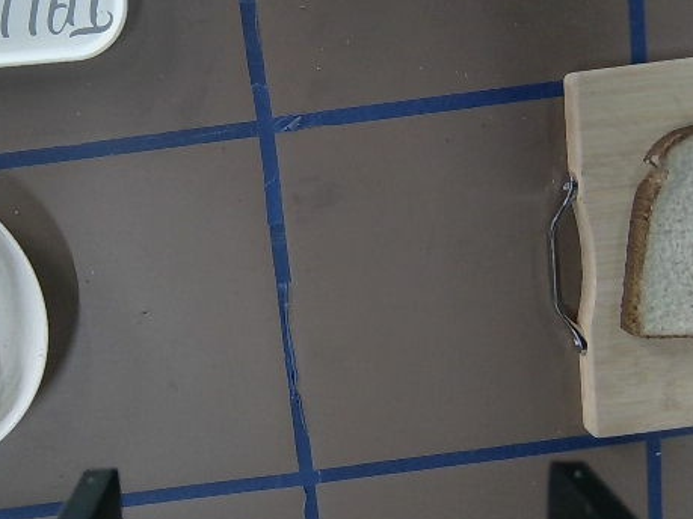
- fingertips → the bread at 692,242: 0.367 metres
